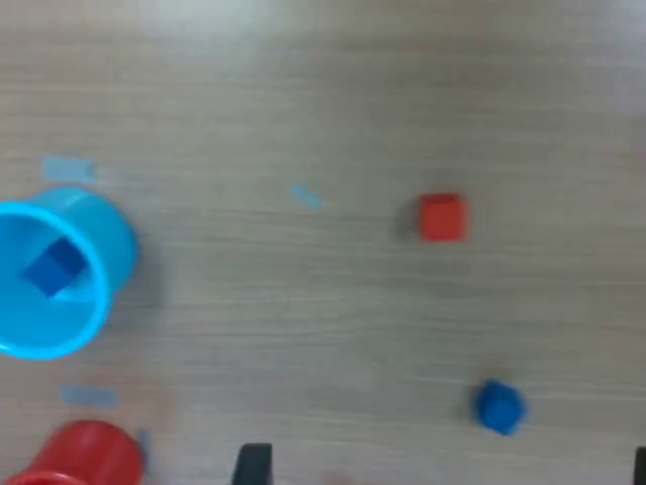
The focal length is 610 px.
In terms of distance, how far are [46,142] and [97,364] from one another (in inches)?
6.61

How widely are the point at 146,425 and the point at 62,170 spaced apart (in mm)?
207

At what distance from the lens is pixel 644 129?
393mm

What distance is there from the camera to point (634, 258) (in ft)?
1.388

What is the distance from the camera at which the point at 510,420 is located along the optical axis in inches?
17.29

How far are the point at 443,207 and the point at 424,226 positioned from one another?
1.7 cm

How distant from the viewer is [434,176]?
0.408m

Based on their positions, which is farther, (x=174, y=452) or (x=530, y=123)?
(x=174, y=452)

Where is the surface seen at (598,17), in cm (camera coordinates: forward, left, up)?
(37.1, -16.4, 13.5)

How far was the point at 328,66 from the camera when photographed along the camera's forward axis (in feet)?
1.264

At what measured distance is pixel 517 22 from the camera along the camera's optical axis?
373 mm

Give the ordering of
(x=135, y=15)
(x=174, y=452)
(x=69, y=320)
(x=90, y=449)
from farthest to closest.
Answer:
(x=174, y=452)
(x=90, y=449)
(x=69, y=320)
(x=135, y=15)

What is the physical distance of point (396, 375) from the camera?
46.3 cm

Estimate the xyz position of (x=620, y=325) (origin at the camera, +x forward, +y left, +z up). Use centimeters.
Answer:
(44.1, -21.1, -5.8)

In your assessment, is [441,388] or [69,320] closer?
[69,320]

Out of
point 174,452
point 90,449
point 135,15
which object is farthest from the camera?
point 174,452

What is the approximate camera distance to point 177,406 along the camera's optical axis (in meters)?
0.479

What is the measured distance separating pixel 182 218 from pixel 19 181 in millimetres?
110

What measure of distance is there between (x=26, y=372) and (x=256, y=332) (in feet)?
0.588

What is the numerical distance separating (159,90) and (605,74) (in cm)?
27.6

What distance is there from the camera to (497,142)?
0.398m

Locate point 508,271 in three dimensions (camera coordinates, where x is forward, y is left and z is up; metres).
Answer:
(0.430, -0.129, -0.019)
